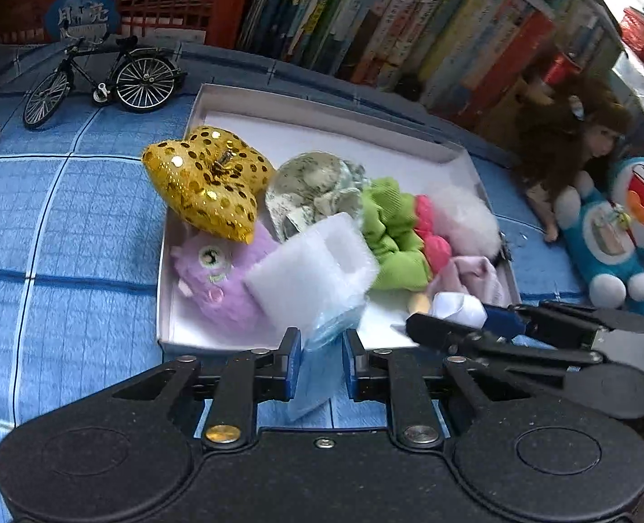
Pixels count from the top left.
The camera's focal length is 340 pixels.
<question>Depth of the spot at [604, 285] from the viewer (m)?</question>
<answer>around 0.332 m</answer>
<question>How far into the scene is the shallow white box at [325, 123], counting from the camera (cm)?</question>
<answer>around 32.2 cm</answer>
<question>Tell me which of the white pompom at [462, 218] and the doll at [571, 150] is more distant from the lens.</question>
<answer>the doll</answer>
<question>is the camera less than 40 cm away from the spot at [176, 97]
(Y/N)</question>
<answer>Y</answer>
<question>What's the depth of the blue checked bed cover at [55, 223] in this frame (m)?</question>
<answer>around 0.192 m</answer>
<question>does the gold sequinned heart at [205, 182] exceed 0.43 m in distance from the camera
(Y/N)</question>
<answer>N</answer>
